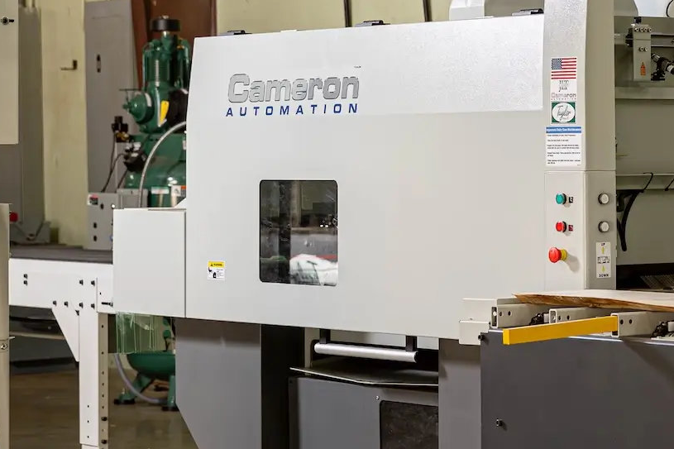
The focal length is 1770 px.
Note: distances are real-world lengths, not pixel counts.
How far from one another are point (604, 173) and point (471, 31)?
46 cm

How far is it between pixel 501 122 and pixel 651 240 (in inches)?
14.6

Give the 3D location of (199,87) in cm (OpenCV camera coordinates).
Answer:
(-32, -32, 422)

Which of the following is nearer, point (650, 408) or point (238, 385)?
point (650, 408)

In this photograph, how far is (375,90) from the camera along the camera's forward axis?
371cm

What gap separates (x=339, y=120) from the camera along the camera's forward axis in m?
3.79

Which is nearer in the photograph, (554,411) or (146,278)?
(554,411)

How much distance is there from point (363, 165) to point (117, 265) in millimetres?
909

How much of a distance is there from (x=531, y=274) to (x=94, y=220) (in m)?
3.63

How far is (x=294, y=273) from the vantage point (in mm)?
3912

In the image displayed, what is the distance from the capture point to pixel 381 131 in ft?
12.1

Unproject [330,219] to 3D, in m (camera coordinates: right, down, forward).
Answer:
(-0.01, -0.01, 3.83)

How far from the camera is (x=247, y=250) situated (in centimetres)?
402

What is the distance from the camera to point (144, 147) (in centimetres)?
742

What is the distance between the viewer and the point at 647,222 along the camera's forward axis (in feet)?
11.2

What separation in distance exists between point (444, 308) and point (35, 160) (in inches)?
239

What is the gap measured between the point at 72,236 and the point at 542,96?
249 inches

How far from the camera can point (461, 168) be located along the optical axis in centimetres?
351

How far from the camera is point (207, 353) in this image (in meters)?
4.19

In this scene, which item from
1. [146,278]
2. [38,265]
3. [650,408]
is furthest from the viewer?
[38,265]

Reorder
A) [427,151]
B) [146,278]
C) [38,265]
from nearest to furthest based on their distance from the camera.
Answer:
[427,151] < [146,278] < [38,265]

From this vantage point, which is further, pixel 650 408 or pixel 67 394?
pixel 67 394

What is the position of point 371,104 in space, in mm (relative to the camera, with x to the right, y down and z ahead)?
(73, -251, 3710)
